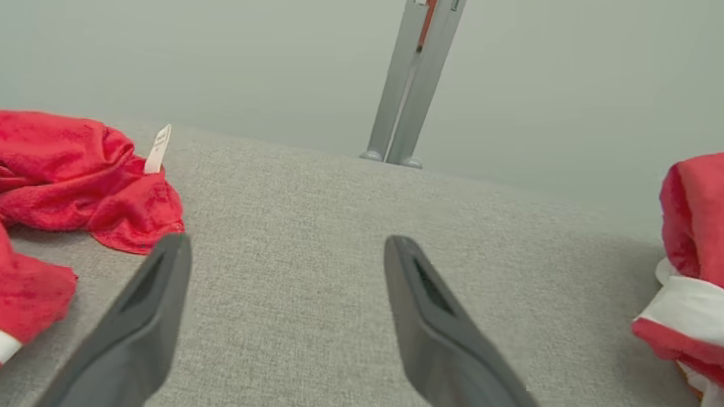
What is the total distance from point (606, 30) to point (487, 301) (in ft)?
1.963

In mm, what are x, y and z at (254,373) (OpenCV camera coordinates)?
(-49, 79, 218)

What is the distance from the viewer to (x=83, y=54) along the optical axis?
68.7cm

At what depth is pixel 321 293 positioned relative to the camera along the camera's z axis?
273 millimetres

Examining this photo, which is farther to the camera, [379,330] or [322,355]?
[379,330]

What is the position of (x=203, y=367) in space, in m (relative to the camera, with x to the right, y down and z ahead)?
(-0.073, 0.076, 0.213)

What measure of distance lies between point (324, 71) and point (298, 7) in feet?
0.326

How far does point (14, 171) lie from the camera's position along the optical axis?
243 mm

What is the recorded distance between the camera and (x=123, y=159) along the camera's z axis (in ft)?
0.878

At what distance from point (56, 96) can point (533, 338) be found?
0.766 metres

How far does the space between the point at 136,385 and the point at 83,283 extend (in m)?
0.199

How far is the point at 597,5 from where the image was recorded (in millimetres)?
732

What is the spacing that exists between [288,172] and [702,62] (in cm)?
69.0

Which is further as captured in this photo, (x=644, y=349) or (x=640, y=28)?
(x=640, y=28)

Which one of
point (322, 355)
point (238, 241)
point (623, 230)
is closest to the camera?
point (322, 355)

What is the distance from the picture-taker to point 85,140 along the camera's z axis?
0.268 metres

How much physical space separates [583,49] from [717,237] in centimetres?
56.1

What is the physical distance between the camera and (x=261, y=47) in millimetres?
715

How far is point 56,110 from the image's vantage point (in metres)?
0.724

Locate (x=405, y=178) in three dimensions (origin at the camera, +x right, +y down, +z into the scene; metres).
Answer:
(0.037, -0.023, 0.447)

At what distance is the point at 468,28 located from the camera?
73.3 cm

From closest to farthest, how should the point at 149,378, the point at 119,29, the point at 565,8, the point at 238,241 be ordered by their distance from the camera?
the point at 149,378 < the point at 238,241 < the point at 119,29 < the point at 565,8

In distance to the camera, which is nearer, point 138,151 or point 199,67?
point 138,151
